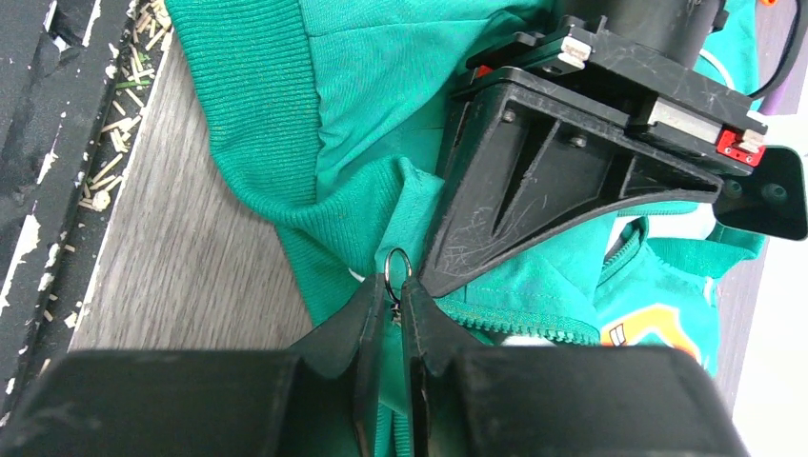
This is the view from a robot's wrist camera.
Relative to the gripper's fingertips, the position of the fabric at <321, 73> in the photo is higher.
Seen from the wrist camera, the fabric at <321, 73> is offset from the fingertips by 2.4 cm to the left.
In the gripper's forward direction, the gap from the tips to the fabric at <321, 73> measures 5.3 cm.
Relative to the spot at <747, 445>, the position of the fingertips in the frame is higher.
